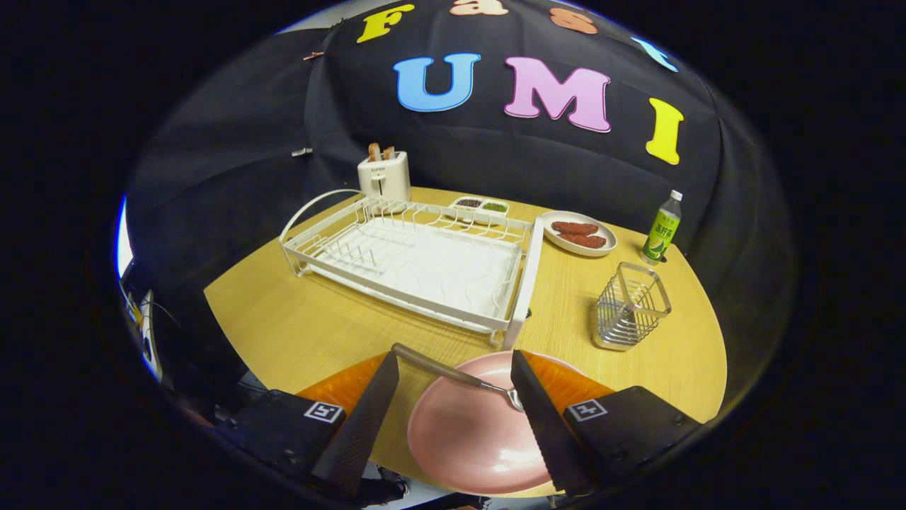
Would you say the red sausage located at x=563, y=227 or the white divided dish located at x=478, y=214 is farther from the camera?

the red sausage

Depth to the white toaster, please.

19.6 inches

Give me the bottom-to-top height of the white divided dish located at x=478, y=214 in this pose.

3.1 inches

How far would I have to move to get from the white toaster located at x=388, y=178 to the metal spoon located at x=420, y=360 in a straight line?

18.3 inches

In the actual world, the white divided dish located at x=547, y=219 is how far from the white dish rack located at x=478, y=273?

11.6 inches

